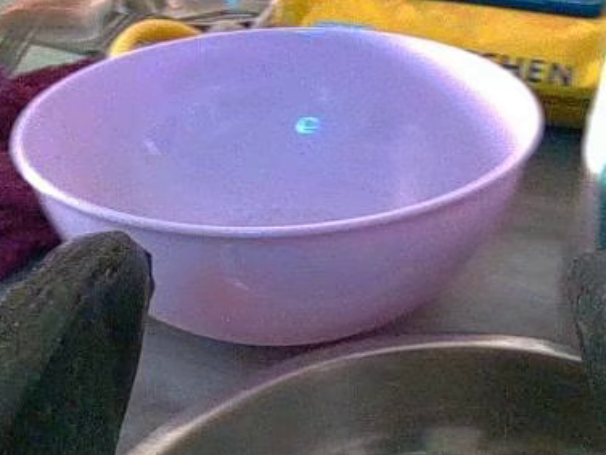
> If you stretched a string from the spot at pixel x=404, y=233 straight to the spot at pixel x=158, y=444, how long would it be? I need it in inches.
2.5 inches.
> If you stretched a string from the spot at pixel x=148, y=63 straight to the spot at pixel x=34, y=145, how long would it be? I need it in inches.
2.6 inches.
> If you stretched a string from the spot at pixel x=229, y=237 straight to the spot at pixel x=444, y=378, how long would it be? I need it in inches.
2.4 inches.
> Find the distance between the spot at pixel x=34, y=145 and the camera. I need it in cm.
17.3 centimeters.
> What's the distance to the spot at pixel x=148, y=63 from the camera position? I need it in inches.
8.9 inches.
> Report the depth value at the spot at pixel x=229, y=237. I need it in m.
0.128 meters.
